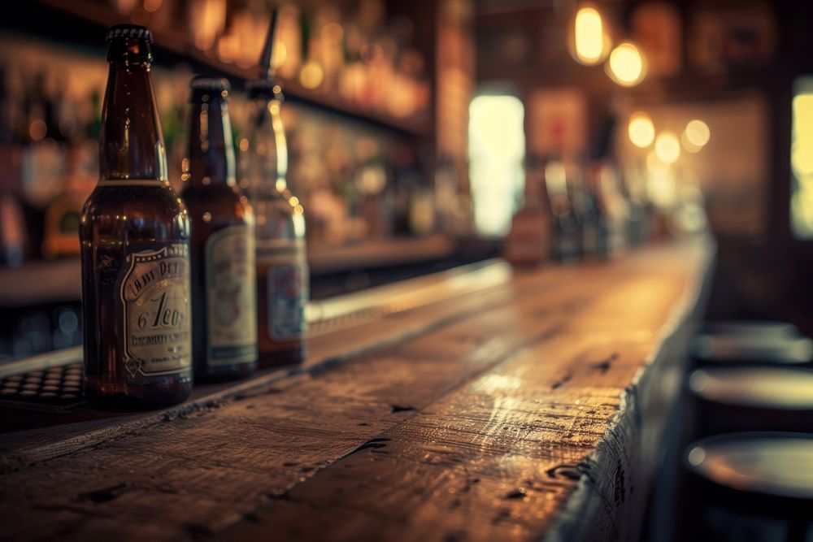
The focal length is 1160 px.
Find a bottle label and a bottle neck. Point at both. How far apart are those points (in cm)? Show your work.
Bottle label: at (232, 296), depth ~ 75.5 cm
Bottle neck: at (130, 124), depth ~ 70.0 cm
Gap in the image plane ~ 11.7 cm
Depth gap = 75.5 - 70.0 = 5.5 cm
Total distance = sqrt(gap in the image plane**2 + depth gap**2) = sqrt(11.7**2 + 5.5**2) = 12.9 cm
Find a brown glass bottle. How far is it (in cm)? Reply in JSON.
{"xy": [135, 249], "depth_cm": 67.6}
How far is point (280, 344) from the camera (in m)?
0.81
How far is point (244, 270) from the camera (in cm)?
76.1
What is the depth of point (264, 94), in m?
0.82
